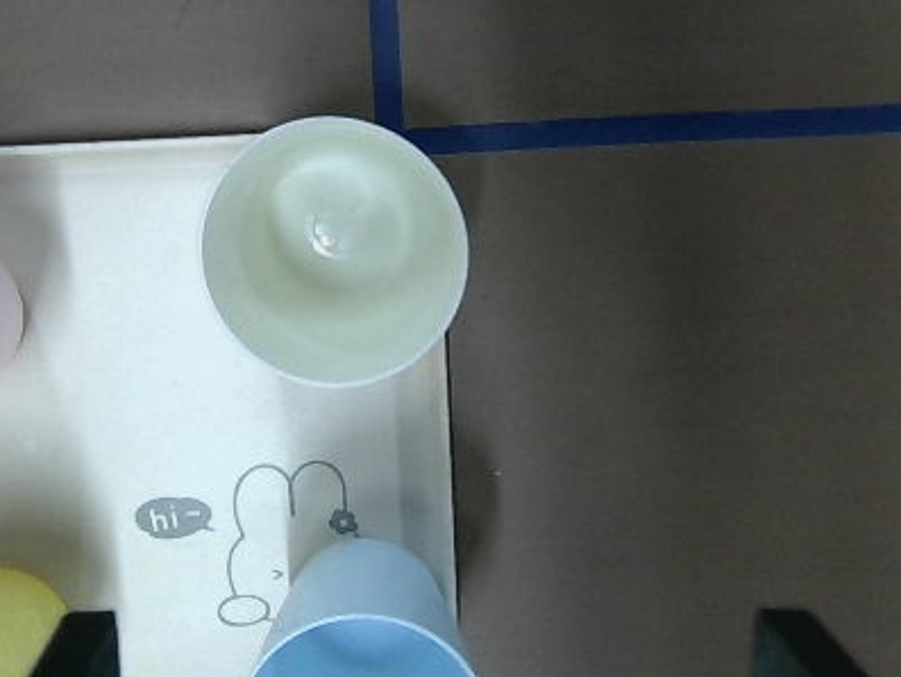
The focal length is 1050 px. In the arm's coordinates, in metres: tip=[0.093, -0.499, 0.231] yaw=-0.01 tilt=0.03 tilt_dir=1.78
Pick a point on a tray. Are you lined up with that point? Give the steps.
Tray: at (139, 464)
Where the gripper would land: (407, 359)
Offset right in the image ≈ -0.100 m
Offset up in the image ≈ -0.038 m
Image right, in the arm's axes = (cos(yaw), sin(yaw)) = (cos(-0.01), sin(-0.01)) = (1.000, -0.010)
Image up, in the arm's axes = (-sin(yaw), cos(yaw)) = (0.010, 1.000)
Move = offset right × image right + offset up × image up = -0.100 × (1.000, -0.010) + (-0.038) × (0.010, 1.000) = (-0.100, -0.037) m
Goal = tip + move = (0.093, -0.499) + (-0.100, -0.037) = (-0.007, -0.536) m
Length of the move = √((-0.100)² + (-0.037)²) = 0.107 m
Lined up (within 0.02 m)? 0.107 ≥ 0.02, so no
